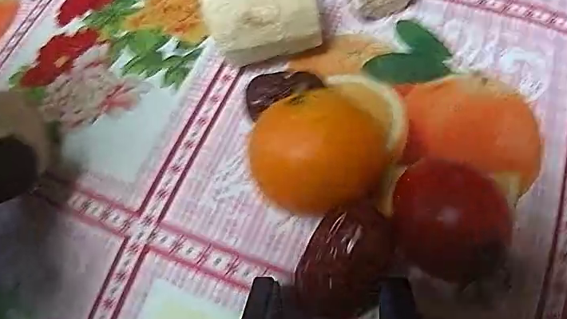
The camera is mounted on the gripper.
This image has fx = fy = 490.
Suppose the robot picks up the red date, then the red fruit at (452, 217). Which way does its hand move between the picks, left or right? right
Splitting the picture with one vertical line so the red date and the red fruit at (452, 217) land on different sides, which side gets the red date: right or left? left
